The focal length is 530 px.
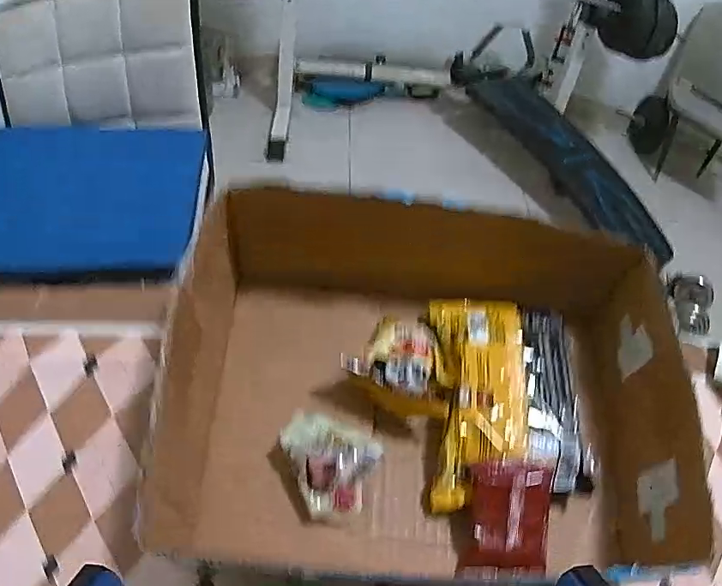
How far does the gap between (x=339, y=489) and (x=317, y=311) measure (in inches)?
6.13

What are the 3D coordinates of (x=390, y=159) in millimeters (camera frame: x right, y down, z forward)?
(101, -458, 1756)

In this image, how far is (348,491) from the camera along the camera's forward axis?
0.317m

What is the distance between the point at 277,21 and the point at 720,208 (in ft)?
6.576

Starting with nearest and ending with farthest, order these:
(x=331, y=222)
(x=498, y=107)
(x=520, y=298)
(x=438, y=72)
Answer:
1. (x=331, y=222)
2. (x=520, y=298)
3. (x=498, y=107)
4. (x=438, y=72)

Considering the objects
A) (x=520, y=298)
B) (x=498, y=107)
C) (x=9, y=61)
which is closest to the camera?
(x=520, y=298)

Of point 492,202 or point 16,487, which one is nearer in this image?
point 16,487

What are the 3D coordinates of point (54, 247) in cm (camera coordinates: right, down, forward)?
(-48.0, -9.6, 73.7)

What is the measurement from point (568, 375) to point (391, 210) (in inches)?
6.94

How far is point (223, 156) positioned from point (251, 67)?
1.786 feet

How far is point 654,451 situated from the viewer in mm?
324

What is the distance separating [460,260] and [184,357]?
220 millimetres

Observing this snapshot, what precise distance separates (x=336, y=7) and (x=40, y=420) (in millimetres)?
1816

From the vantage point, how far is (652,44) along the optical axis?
137.8 centimetres

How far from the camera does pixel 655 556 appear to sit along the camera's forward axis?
28.6cm

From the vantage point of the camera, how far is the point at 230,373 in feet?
1.254

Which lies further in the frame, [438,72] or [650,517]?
[438,72]

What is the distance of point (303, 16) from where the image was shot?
5.789 feet

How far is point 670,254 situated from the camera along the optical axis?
152.4 centimetres

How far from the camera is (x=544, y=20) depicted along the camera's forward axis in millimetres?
1738

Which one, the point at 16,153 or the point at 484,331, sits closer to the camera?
the point at 484,331

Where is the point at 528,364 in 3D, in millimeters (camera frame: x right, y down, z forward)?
(124, 49, 372)

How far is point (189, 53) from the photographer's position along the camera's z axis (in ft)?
2.695
